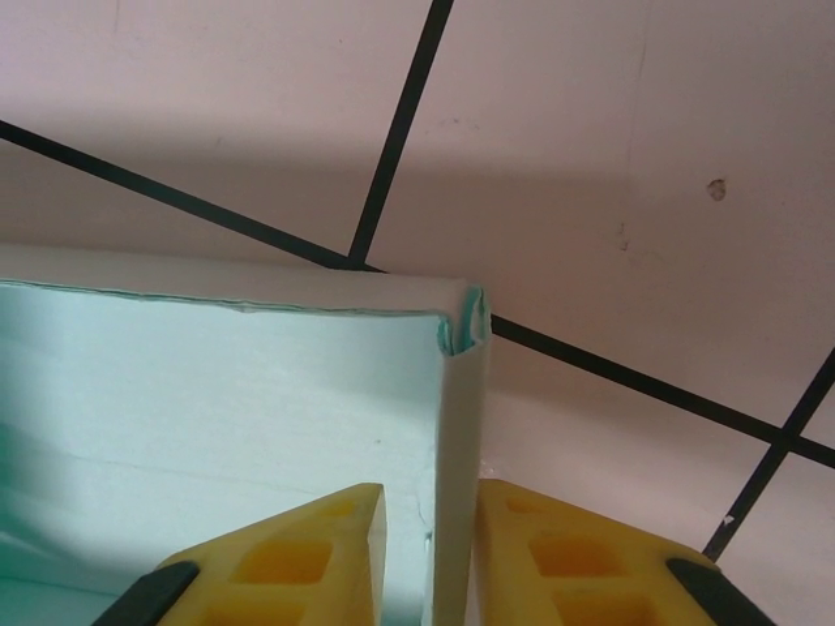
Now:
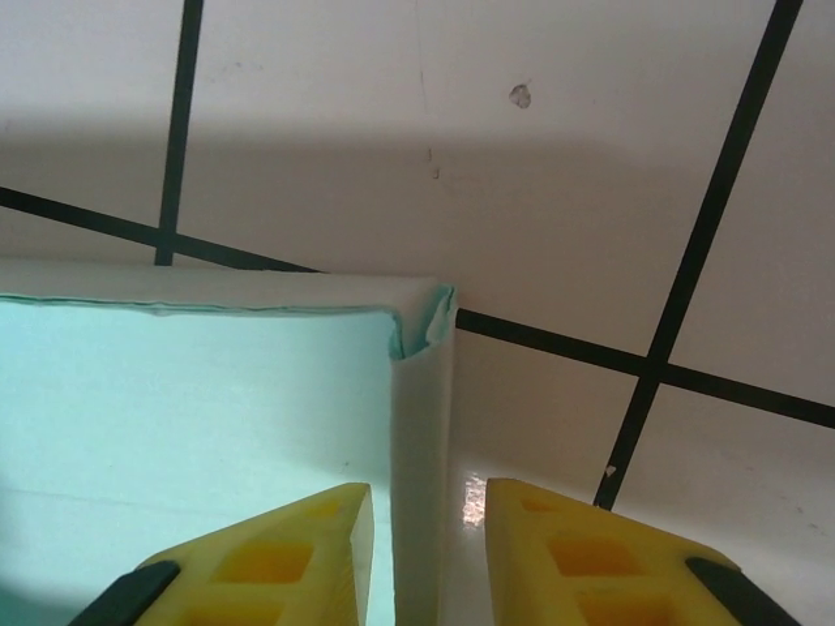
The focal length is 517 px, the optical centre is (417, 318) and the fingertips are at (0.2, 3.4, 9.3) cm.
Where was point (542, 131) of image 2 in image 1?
[729, 222]
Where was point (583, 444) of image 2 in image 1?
[708, 493]
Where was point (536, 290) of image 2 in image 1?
[693, 358]
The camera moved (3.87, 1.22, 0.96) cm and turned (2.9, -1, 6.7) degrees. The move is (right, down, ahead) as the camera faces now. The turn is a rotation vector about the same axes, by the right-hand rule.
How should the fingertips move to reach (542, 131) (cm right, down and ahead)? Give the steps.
In image 1: (729, 222)
Lens distortion: small
Without the rotation = (729, 222) rotated by (-2.9, 1, -6.7) degrees = (726, 212)
Shift in x = 726 - 542 = 184 px
Pixels from centre = 726 - 417 = 309 px
Depth = (focal length * move right - pixels from centre * move ahead) / shift = (517 * 3.87 - 309 * 0.96) / 184 = (2000.79 - 296.64) / 184 = 1704.15 / 184 = 9.3 cm
Right of the camera = (x - centre x) * depth / focal length = (542 - 417) * 9.3 / 517 = 2.2 cm
Down from the camera = (y - centre y) * depth / focal length = (131 - 318) * 9.3 / 517 = -3.4 cm
Offset = (right, down, depth) - fingertips = (2.2, -3.4, 9.3) - (0.2, 3.4, 9.3) = (2.0, -6.8, 0.0) cm
Is that point where the fingertips would close? no
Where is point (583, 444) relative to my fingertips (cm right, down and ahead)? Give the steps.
In image 1: (708, 493)
Lens distortion: small
Without the rotation = (708, 493) rotated by (-2.9, 1, -6.7) degrees = (746, 488)
Shift in x = 746 - 583 = 163 px
Pixels from centre = 746 - 417 = 329 px
Depth = (focal length * move right - pixels from centre * move ahead) / shift = (517 * 3.87 - 329 * 0.96) / 163 = (2000.79 - 315.84) / 163 = 1684.95 / 163 = 10.3 cm
Right of the camera = (x - centre x) * depth / focal length = (583 - 417) * 10.3 / 517 = 3.3 cm
Down from the camera = (y - centre y) * depth / focal length = (444 - 318) * 10.3 / 517 = 2.5 cm
Offset = (right, down, depth) - fingertips = (3.3, 2.5, 10.3) - (0.2, 3.4, 9.3) = (3.1, -0.9, 1.0) cm
Is that point where the fingertips would close? maybe
